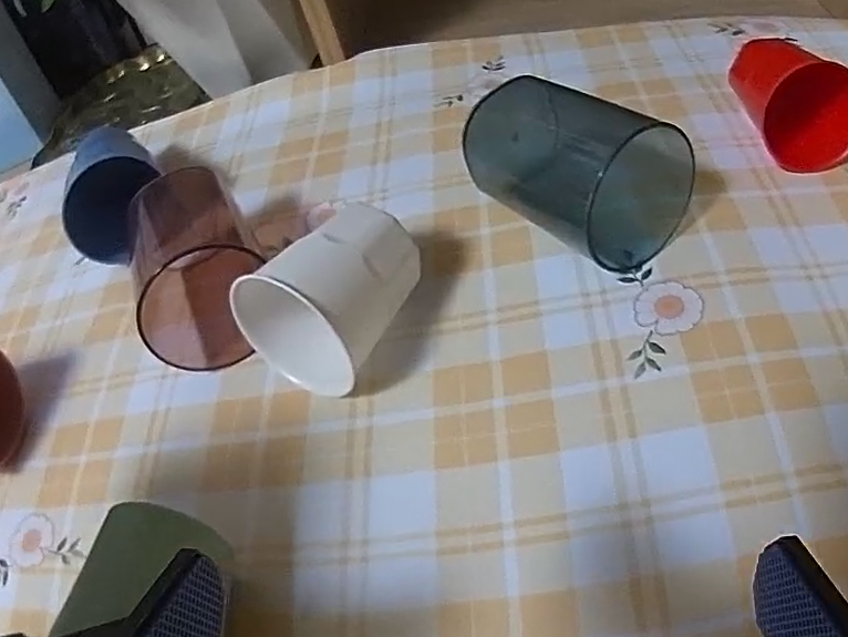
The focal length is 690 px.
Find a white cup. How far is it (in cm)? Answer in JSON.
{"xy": [330, 294], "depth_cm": 25.9}
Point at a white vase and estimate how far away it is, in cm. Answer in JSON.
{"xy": [219, 3], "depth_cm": 43.8}
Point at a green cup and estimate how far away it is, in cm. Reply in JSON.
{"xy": [140, 538], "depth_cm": 21.6}
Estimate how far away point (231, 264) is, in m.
0.284
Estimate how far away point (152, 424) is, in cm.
30.7
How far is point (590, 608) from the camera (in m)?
0.222
